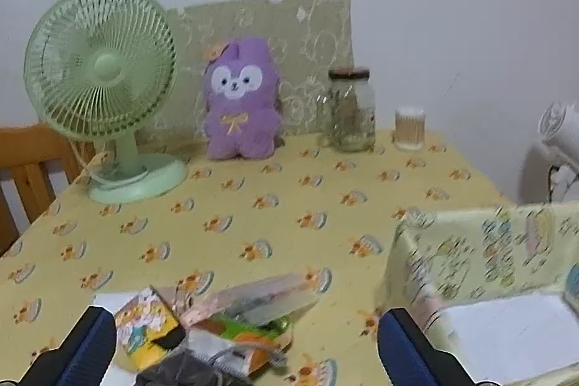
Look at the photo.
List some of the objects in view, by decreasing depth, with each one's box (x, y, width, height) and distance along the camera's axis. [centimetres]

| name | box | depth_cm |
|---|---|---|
| purple plush toy | [204, 37, 78, 122] | 63.2 |
| glass jar | [318, 67, 58, 85] | 61.7 |
| toothpick container | [394, 107, 32, 43] | 61.7 |
| yellow snack box | [115, 287, 69, 83] | 28.3 |
| clear plastic package | [180, 274, 138, 54] | 27.8 |

